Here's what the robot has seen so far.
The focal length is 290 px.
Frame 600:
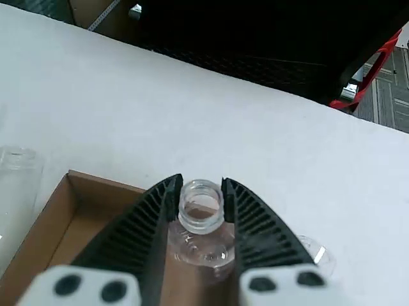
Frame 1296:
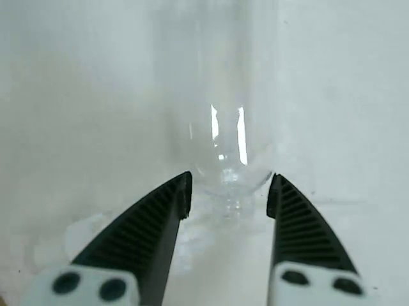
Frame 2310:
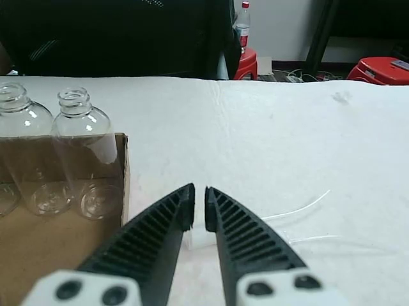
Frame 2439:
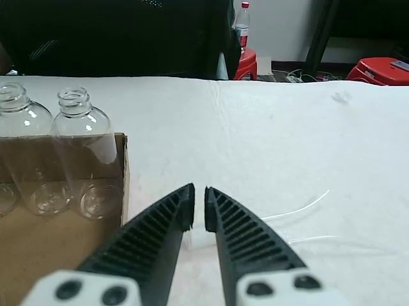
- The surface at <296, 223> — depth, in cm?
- 26 centimeters
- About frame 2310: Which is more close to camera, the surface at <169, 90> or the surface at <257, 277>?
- the surface at <257, 277>
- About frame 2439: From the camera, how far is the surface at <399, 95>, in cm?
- 48 centimeters
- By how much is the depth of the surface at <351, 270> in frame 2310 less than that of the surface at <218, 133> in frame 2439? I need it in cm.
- 13 centimeters
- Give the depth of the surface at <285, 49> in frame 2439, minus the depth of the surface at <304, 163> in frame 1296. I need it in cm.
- 188 centimeters
